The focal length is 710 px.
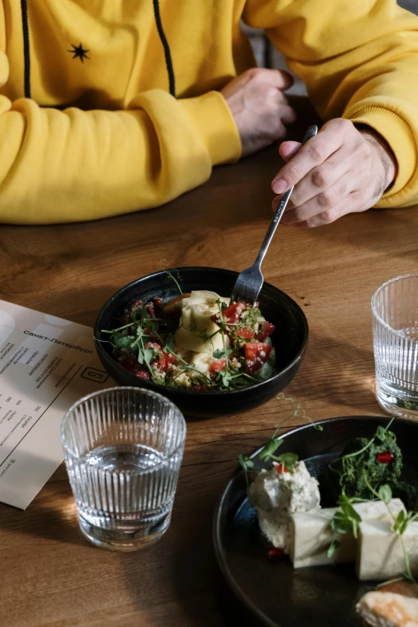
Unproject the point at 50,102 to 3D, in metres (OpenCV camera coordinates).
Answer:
(-0.33, -0.43, 1.47)

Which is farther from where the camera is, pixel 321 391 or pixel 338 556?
pixel 321 391

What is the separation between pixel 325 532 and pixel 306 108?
1.11 metres

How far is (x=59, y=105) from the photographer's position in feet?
4.87

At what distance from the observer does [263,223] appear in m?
1.23

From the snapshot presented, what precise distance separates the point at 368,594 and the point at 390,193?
811mm

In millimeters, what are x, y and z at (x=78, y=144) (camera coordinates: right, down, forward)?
(-224, -290, 1223)

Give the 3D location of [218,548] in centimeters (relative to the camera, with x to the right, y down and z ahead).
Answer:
(1, 21, 64)

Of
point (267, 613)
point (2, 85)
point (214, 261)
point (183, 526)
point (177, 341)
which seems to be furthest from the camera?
point (2, 85)

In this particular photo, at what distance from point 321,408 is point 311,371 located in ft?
0.24

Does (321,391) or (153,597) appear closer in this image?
(153,597)

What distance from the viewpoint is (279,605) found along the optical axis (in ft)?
2.05

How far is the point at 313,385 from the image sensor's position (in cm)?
91

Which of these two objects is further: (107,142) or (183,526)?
(107,142)

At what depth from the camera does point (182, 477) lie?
0.78 m

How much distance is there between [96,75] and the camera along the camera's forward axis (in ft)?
4.64

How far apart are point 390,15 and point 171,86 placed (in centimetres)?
45

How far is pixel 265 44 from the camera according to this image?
2.62 m

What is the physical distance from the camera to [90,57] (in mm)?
1376

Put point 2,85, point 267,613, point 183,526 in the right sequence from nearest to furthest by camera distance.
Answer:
point 267,613
point 183,526
point 2,85

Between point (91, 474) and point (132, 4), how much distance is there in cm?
100

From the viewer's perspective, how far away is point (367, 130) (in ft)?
4.10

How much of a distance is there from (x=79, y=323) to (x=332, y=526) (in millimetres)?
511
